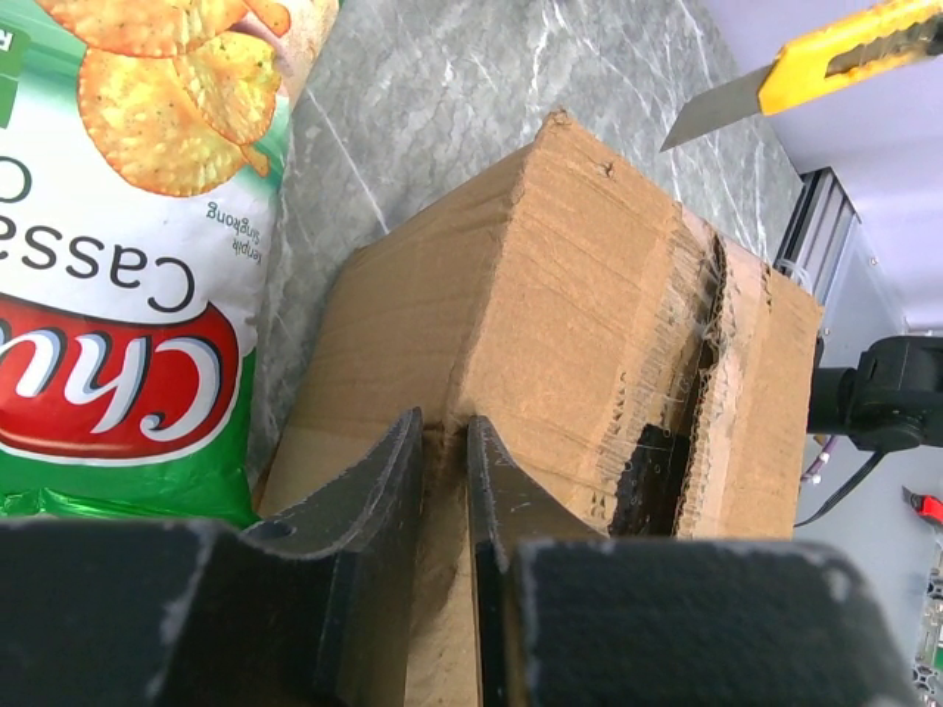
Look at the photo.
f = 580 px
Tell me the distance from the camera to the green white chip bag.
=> 18.5 cm, roughly.
